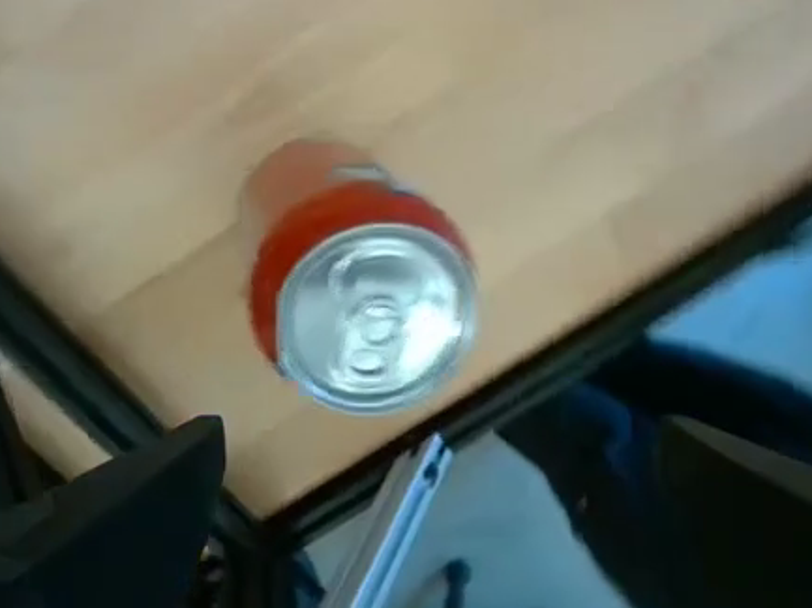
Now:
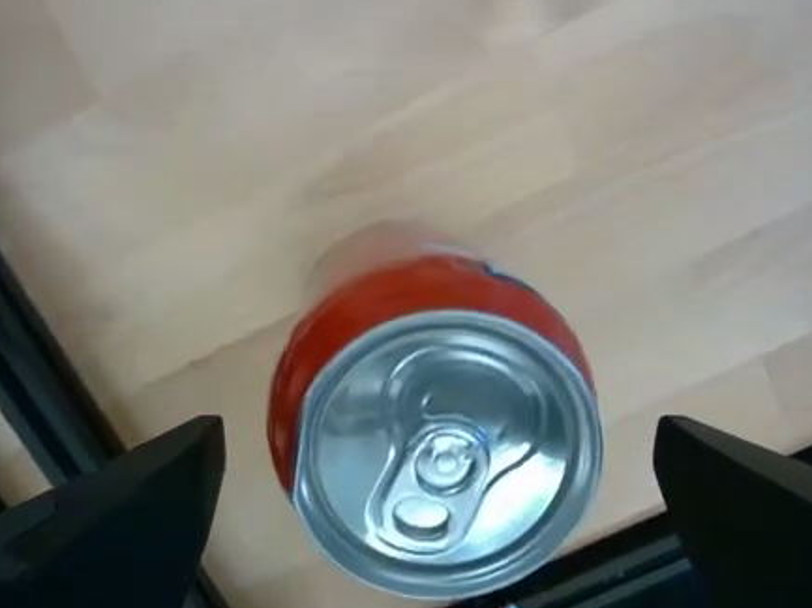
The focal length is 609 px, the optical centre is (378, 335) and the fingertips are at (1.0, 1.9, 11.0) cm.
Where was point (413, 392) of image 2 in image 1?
[347, 283]
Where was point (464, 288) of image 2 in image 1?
[374, 206]
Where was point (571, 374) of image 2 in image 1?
[449, 257]
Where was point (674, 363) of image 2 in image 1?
[537, 227]
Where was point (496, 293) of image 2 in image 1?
[397, 207]
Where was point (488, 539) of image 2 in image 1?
[412, 372]
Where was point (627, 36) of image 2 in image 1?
out of view
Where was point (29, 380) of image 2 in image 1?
[15, 319]
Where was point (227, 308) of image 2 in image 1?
[174, 228]
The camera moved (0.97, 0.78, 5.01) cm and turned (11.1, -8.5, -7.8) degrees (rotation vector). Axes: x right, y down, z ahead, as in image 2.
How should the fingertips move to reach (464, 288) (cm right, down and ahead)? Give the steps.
Match in image 1: (374, 206)
Lens distortion: small
Without the rotation = (374, 206) rotated by (-11.1, 8.5, 7.8) degrees = (474, 332)
Parallax in y = 332 − 288 = 44 px
Pixels from centre = 332 − 335 = -3 px
Depth = (focal length × move down − pixels from centre × move ahead) / parallax = (609 × 0.78 − (-3) × 5.01) / 44 = (475.02 − (-15.03)) / 44 = 490.05 / 44 = 11.1 cm
Right of the camera = (x − centre x) × depth / focal length = (464 − 378) × 11.1 / 609 = 1.6 cm
Down from the camera = (y − centre y) × depth / focal length = (288 − 335) × 11.1 / 609 = -0.9 cm
From the fingertips = (right, down, depth) − fingertips = (1.6, -0.9, 11.1) − (1.0, 1.9, 11.0) = (0.6, -2.8, 0.1) cm
Between the fingers? no
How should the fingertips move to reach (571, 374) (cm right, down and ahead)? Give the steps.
Match in image 1: (449, 257)
Lens distortion: small
Without the rotation = (449, 257) rotated by (-11.1, 8.5, 7.8) degrees = (545, 392)
Parallax in x = 545 − 571 = -26 px
Pixels from centre = 545 − 378 = 167 px
Depth = (focal length × move right − pixels from centre × move ahead) / parallax = (609 × 0.97 − 167 × 5.01) / (-26) = (590.73 − 836.67) / (-26) = -245.94 / (-26) = 9.5 cm
Right of the camera = (x − centre x) × depth / focal length = (571 − 378) × 9.5 / 609 = 3.0 cm
Down from the camera = (y − centre y) × depth / focal length = (374 − 335) × 9.5 / 609 = 0.6 cm
From the fingertips = (right, down, depth) − fingertips = (3.0, 0.6, 9.5) − (1.0, 1.9, 11.0) = (2.0, -1.3, -1.5) cm
Between the fingers? maybe
